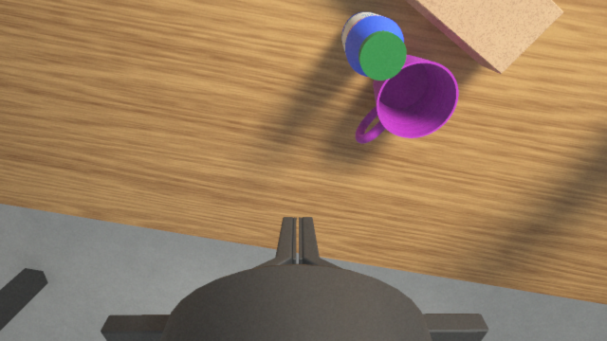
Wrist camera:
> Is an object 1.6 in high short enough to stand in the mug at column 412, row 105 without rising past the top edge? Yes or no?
Yes
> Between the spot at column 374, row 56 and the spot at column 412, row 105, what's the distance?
6.5 in
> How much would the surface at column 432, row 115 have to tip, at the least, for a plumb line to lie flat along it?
5°
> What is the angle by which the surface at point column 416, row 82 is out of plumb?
90°
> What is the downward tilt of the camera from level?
60°
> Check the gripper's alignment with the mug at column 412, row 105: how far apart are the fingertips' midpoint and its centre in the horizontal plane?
3.7 in
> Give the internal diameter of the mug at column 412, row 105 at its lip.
2.7 in
